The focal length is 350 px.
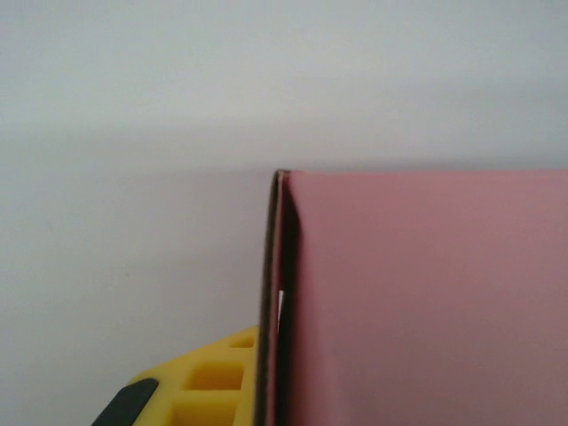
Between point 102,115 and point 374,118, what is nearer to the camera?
point 102,115

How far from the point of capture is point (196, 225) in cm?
20.2

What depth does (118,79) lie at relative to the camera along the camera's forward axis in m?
0.25

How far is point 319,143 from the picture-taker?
0.797ft

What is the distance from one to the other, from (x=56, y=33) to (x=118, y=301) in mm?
215

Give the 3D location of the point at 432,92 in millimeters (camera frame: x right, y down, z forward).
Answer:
(125, -99, 285)

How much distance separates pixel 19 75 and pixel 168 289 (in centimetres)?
18.6

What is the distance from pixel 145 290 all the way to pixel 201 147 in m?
0.10

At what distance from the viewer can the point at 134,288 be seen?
7.11 inches

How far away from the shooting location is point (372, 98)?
0.27m

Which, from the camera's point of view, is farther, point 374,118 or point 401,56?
point 401,56

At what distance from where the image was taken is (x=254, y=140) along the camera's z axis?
23.6 cm

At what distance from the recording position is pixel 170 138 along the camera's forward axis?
228 millimetres

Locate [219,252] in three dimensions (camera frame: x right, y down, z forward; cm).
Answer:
(-3.5, 2.2, 19.6)

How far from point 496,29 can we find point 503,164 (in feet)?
0.57

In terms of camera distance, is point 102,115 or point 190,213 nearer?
point 190,213

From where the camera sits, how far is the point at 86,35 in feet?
0.86
